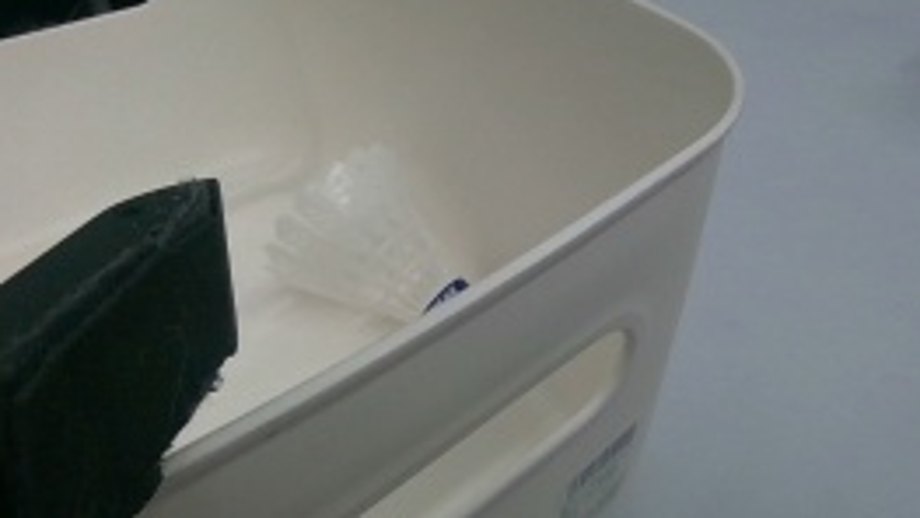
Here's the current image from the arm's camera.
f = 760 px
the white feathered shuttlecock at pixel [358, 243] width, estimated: 5.7 cm
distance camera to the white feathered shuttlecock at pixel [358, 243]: 27.3 cm
